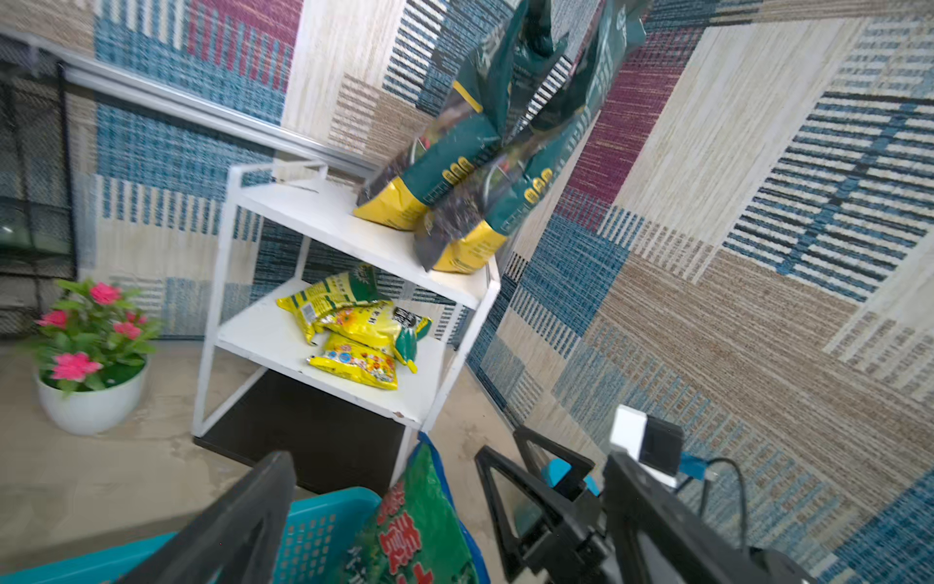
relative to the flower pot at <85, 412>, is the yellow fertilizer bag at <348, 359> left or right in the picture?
right

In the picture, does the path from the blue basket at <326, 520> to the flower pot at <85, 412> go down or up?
up

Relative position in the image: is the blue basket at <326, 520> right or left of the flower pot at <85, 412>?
right

